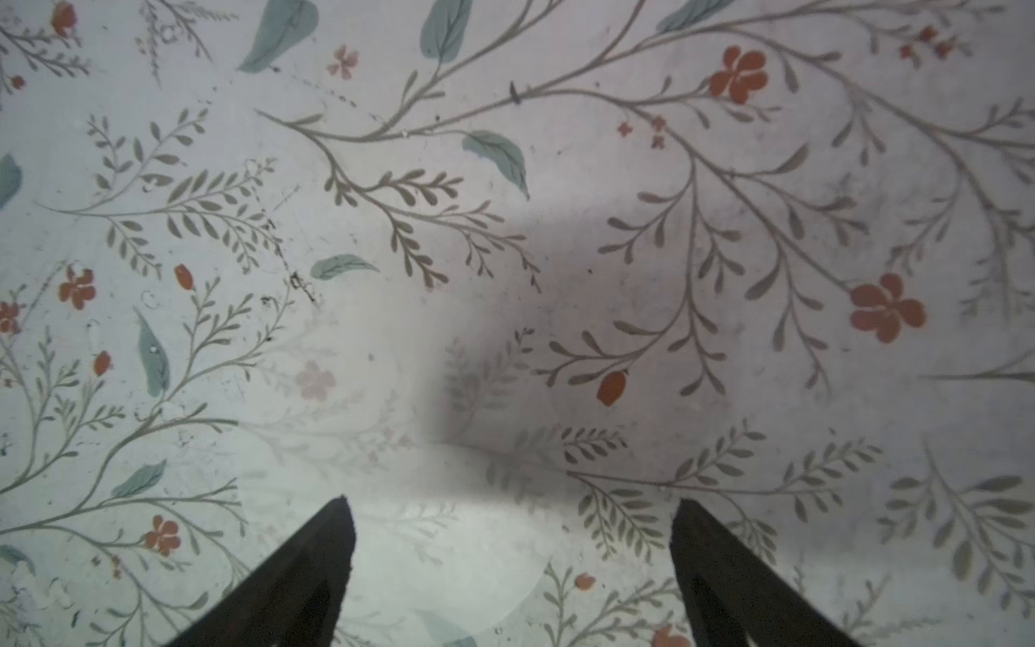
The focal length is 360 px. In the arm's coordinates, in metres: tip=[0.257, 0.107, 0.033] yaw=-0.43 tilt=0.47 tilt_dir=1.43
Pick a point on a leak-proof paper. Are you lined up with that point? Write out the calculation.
Leak-proof paper: at (392, 487)
Where the gripper would land: (526, 479)
Offset right in the image ≈ -0.047 m
Offset up in the image ≈ -0.006 m
Image right, in the arm's axes = (cos(yaw), sin(yaw)) = (cos(-0.43), sin(-0.43)) = (0.909, -0.417)
Image up, in the arm's axes = (-sin(yaw), cos(yaw)) = (0.417, 0.909)
Move = offset right × image right + offset up × image up = -0.047 × (0.909, -0.417) + (-0.006) × (0.417, 0.909) = (-0.045, 0.014) m
Goal = tip + move = (0.257, 0.107) + (-0.045, 0.014) = (0.212, 0.121) m
Distance to move = √((-0.045)² + 0.014²) = 0.047 m
Lined up (within 0.02 m)? 0.047 ≥ 0.02, so no
